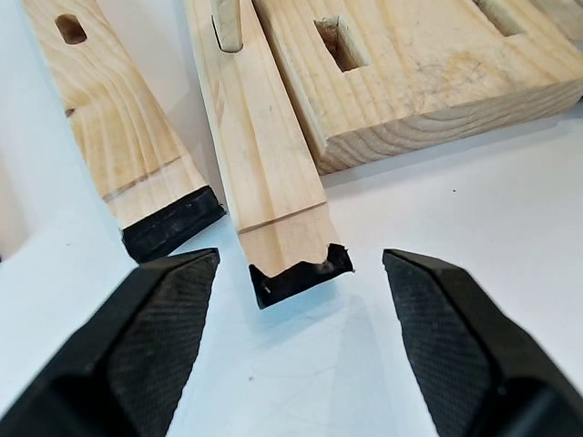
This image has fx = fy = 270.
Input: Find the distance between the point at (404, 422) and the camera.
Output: 3.7 inches
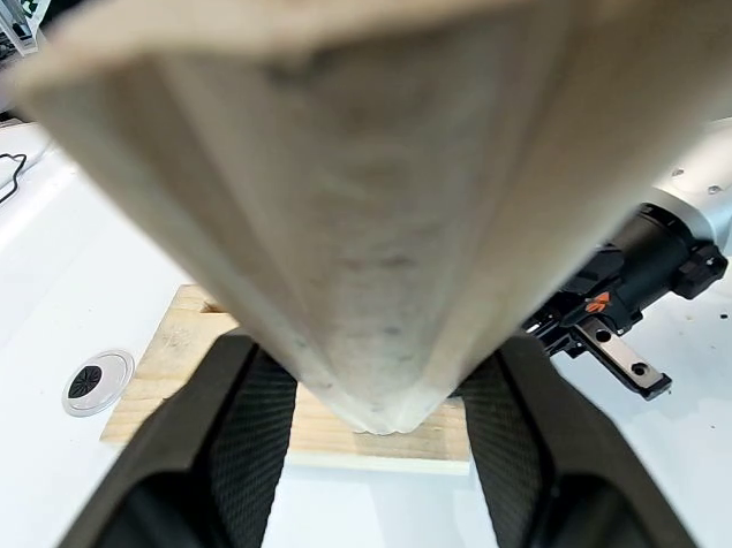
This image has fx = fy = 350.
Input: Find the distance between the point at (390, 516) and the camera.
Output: 7.1 inches
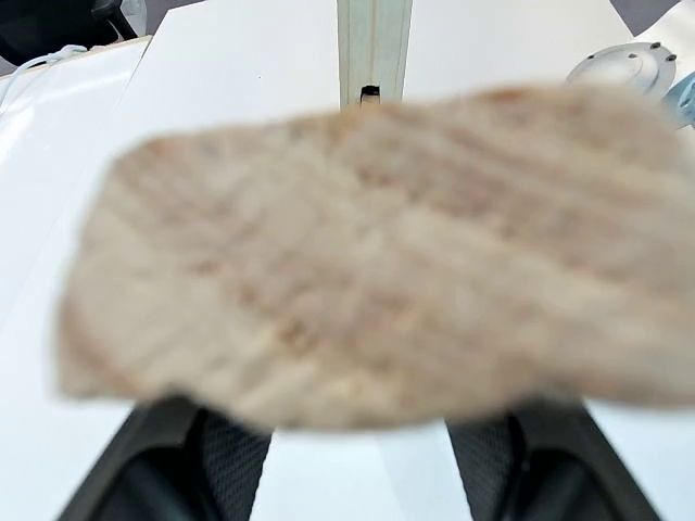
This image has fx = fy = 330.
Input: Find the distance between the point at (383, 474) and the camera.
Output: 8.2 inches
